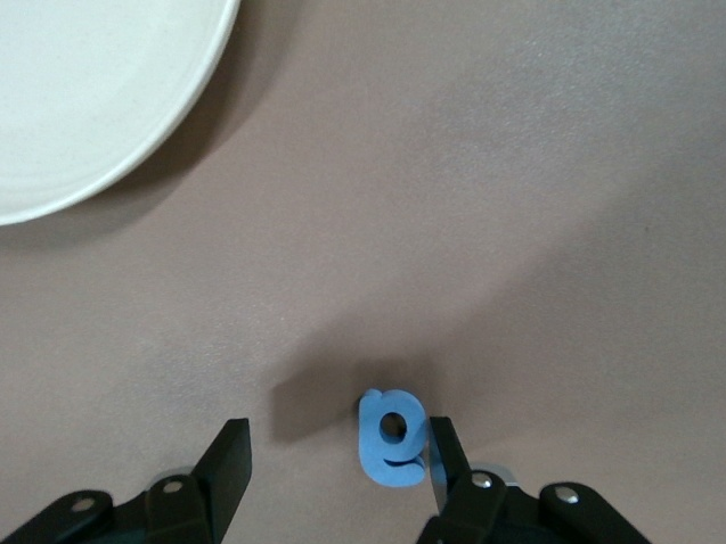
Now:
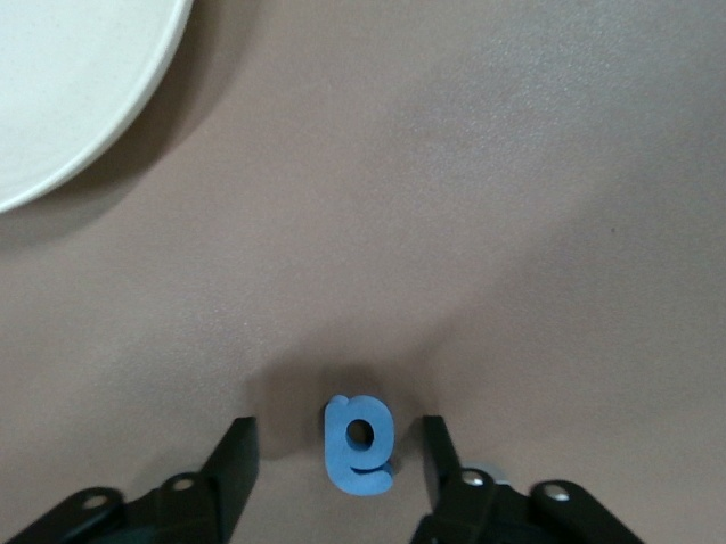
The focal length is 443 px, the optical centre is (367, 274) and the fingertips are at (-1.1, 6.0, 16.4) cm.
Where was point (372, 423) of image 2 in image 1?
[405, 417]
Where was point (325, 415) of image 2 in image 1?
[359, 409]
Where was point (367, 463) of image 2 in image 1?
[400, 456]
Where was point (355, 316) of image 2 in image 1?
[388, 312]
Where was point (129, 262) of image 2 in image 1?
[171, 258]
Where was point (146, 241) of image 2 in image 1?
[188, 238]
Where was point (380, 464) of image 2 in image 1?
[412, 457]
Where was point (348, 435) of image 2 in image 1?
[381, 428]
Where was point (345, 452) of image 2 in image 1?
[379, 444]
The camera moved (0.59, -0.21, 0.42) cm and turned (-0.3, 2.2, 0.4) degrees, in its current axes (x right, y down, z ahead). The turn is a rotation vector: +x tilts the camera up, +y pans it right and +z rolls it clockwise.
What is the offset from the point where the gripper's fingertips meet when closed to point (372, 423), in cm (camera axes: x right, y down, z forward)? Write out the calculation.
Same point in image 1: (405, 417)
Lens distortion: small
With the camera's turn undone = (405, 417) rotated by (0.3, -2.2, -0.4) degrees = (389, 414)
Parallax in x = 389 − 372 = 17 px
Pixels from centre = 389 − 367 = 22 px
Depth = (focal length × move right − pixels from centre × move ahead) / parallax = (443 × 0.59 − 22 × 0.42) / 17 = (261.37 − 9.24) / 17 = 252.13 / 17 = 14.8 cm
Right of the camera = (x − centre x) × depth / focal length = (372 − 367) × 14.8 / 443 = 0.2 cm
Down from the camera = (y − centre y) × depth / focal length = (423 − 274) × 14.8 / 443 = 5.0 cm
From the fingertips = (right, down, depth) − fingertips = (0.2, 5.0, 14.8) − (-1.1, 6.0, 16.4) = (1.3, -1.0, -1.6) cm
Is that point where the fingertips would close? maybe
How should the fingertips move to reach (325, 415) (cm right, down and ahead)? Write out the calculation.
Same point in image 1: (359, 409)
Lens distortion: small
With the camera's turn undone = (359, 409) rotated by (0.3, -2.2, -0.4) degrees = (343, 407)
Parallax in x = 343 − 325 = 18 px
Pixels from centre = 343 − 367 = -24 px
Depth = (focal length × move right − pixels from centre × move ahead) / parallax = (443 × 0.59 − (-24) × 0.42) / 18 = (261.37 − (-10.08)) / 18 = 271.45 / 18 = 15.1 cm
Right of the camera = (x − centre x) × depth / focal length = (325 − 367) × 15.1 / 443 = -1.4 cm
Down from the camera = (y − centre y) × depth / focal length = (415 − 274) × 15.1 / 443 = 4.8 cm
From the fingertips = (right, down, depth) − fingertips = (-1.4, 4.8, 15.1) − (-1.1, 6.0, 16.4) = (-0.3, -1.2, -1.3) cm
Is that point where the fingertips would close? maybe
